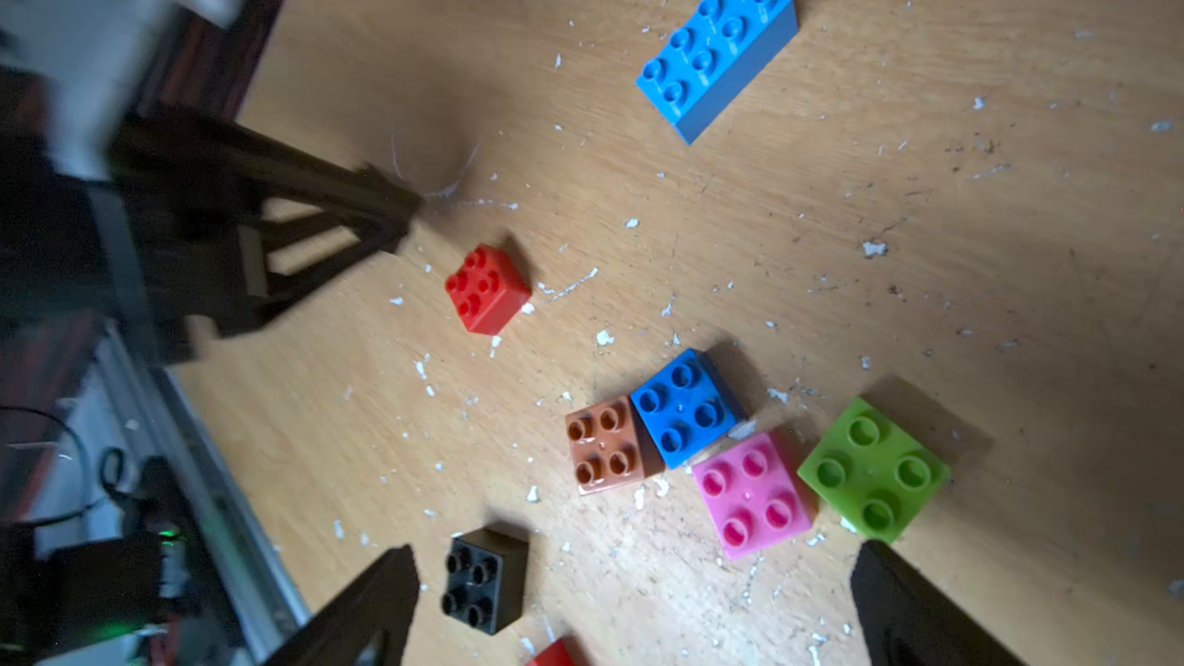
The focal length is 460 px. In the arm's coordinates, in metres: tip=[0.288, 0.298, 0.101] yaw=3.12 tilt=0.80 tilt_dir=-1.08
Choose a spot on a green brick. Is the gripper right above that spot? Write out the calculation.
Green brick: at (873, 468)
Going straight down, the gripper lands at: (722, 507)
Error right in the image ≈ 0.048 m
Error up in the image ≈ 0.015 m
Image right, in the arm's axes = (cos(yaw), sin(yaw)) = (cos(3.12), sin(3.12)) = (-1.000, 0.022)
Image up, in the arm's axes = (-sin(yaw), cos(yaw)) = (-0.022, -1.000)
Move = error right · image right + error up · image up = 0.048 · (-1.000, 0.022) + 0.015 · (-0.022, -1.000) = (-0.048, -0.014) m
Target = tip + move = (0.288, 0.298) + (-0.048, -0.014) = (0.240, 0.284) m
Distance to move = √((-0.048)² + (-0.014)²) = 0.050 m
Lined up (within 0.02 m)? 0.050 ≥ 0.02, so no
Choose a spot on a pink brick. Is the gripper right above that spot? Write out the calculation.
Pink brick: at (752, 493)
Going straight down, the gripper lands at: (722, 507)
Error right in the image ≈ 0.011 m
Error up in the image ≈ 0.005 m
Image right, in the arm's axes = (cos(yaw), sin(yaw)) = (cos(3.12), sin(3.12)) = (-1.000, 0.022)
Image up, in the arm's axes = (-sin(yaw), cos(yaw)) = (-0.022, -1.000)
Move = error right · image right + error up · image up = 0.011 · (-1.000, 0.022) + 0.005 · (-0.022, -1.000) = (-0.011, -0.005) m
Target = tip + move = (0.288, 0.298) + (-0.011, -0.005) = (0.277, 0.293) m
Distance to move = √((-0.011)² + (-0.005)²) = 0.012 m
Lined up (within 0.02 m)? 0.012 < 0.02, so yes
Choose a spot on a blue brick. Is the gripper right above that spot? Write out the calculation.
Blue brick: at (687, 406)
Going straight down, the gripper lands at: (722, 507)
Error right in the image ≈ -0.012 m
Error up in the image ≈ 0.033 m
Image right, in the arm's axes = (cos(yaw), sin(yaw)) = (cos(3.12), sin(3.12)) = (-1.000, 0.022)
Image up, in the arm's axes = (-sin(yaw), cos(yaw)) = (-0.022, -1.000)
Move = error right · image right + error up · image up = -0.012 · (-1.000, 0.022) + 0.033 · (-0.022, -1.000) = (0.011, -0.033) m
Target = tip + move = (0.288, 0.298) + (0.011, -0.033) = (0.299, 0.265) m
Distance to move = √(0.011² + (-0.033)²) = 0.035 m
Lined up (within 0.02 m)? 0.035 ≥ 0.02, so no
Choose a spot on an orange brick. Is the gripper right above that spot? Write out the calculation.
Orange brick: at (610, 444)
Going straight down, the gripper lands at: (722, 507)
Error right in the image ≈ -0.045 m
Error up in the image ≈ 0.019 m
Image right, in the arm's axes = (cos(yaw), sin(yaw)) = (cos(3.12), sin(3.12)) = (-1.000, 0.022)
Image up, in the arm's axes = (-sin(yaw), cos(yaw)) = (-0.022, -1.000)
Move = error right · image right + error up · image up = -0.045 · (-1.000, 0.022) + 0.019 · (-0.022, -1.000) = (0.045, -0.020) m
Target = tip + move = (0.288, 0.298) + (0.045, -0.020) = (0.333, 0.278) m
Distance to move = √(0.045² + (-0.020)²) = 0.049 m
Lined up (within 0.02 m)? 0.049 ≥ 0.02, so no
